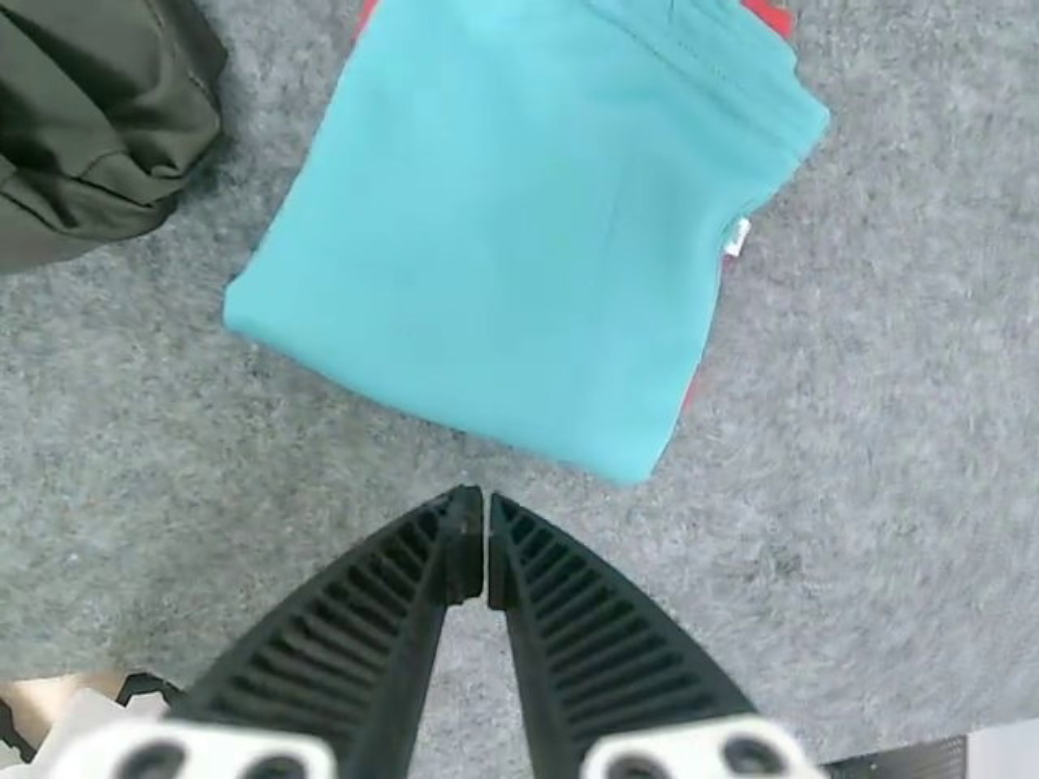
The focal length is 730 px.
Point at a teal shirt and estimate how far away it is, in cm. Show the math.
Position in the image: (489, 255)
Edge pixels: (336, 92), (718, 282)
Span in the image = √((718 − 336)² + (282 − 92)²) = 427 px
True span ≈ 13.7 cm
Distance = focal length × true span / span in the image = 730 × 13.7 / 427 = 23.4 cm
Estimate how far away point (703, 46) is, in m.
0.236
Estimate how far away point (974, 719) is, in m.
0.374
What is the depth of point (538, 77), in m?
0.229
